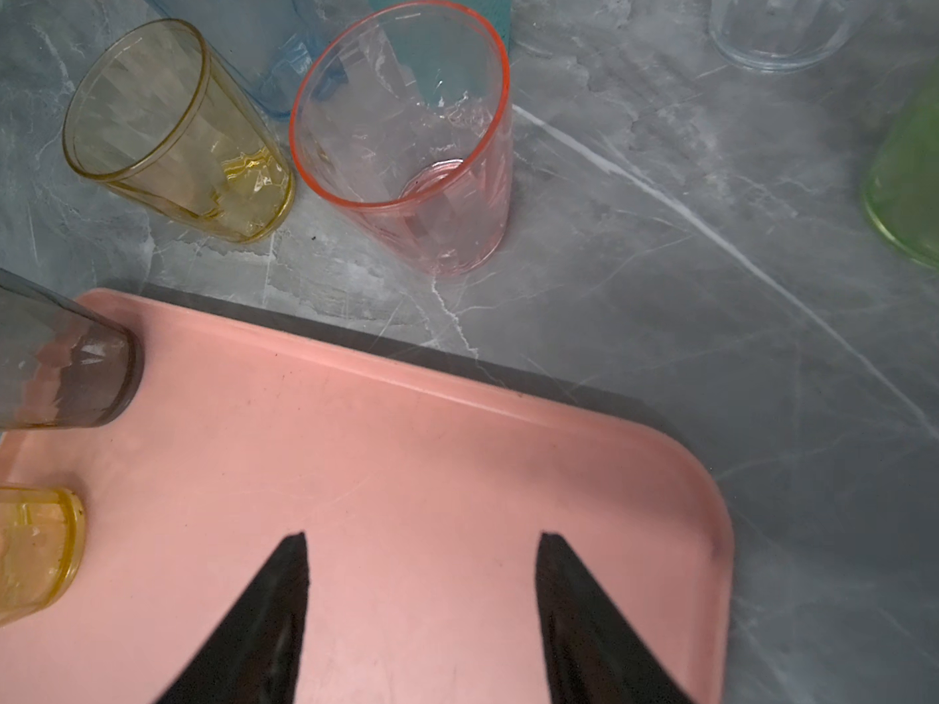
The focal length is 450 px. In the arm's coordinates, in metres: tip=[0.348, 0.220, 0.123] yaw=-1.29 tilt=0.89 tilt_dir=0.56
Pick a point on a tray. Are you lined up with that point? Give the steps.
Tray: at (275, 433)
Going straight down, the gripper lands at: (492, 525)
Error right in the picture ≈ -0.110 m
Error up in the picture ≈ 0.039 m
Picture right, in the arm's axes = (cos(yaw), sin(yaw)) = (cos(-1.29), sin(-1.29)) = (0.277, -0.961)
Picture up, in the arm's axes = (-sin(yaw), cos(yaw)) = (0.961, 0.277)
Move = error right · picture right + error up · picture up = -0.110 · (0.277, -0.961) + 0.039 · (0.961, 0.277) = (0.007, 0.117) m
New position = tip + move = (0.348, 0.220) + (0.007, 0.117) = (0.355, 0.337) m
Distance to move = √(0.007² + 0.117²) = 0.117 m
Lined up (within 0.02 m)? 0.117 ≥ 0.02, so no
